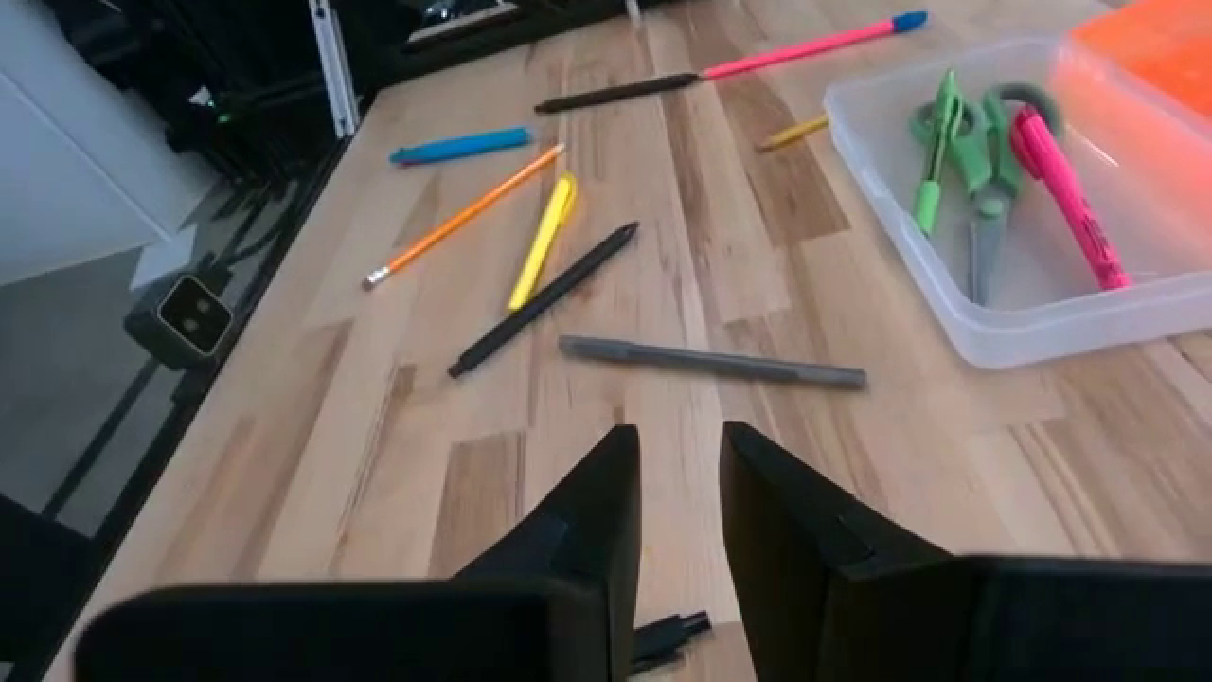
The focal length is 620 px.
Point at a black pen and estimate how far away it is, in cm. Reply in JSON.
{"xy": [502, 332], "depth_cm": 34.1}
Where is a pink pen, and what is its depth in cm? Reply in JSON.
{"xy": [1036, 150], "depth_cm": 30.6}
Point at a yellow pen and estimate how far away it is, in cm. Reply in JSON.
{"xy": [561, 199], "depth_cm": 41.7}
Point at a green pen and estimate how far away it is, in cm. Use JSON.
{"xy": [949, 103], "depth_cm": 34.7}
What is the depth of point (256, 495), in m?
0.313
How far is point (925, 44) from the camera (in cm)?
44.8
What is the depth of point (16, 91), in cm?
238.8
